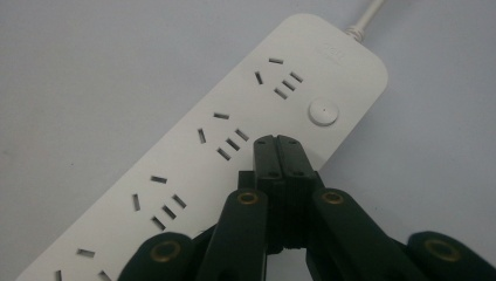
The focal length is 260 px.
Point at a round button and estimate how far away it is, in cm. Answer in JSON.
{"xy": [323, 111], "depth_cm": 12.4}
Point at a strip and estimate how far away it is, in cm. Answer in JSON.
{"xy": [193, 158], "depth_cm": 12.0}
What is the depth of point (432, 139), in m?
0.156
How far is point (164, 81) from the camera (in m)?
0.166
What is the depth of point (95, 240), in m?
0.110
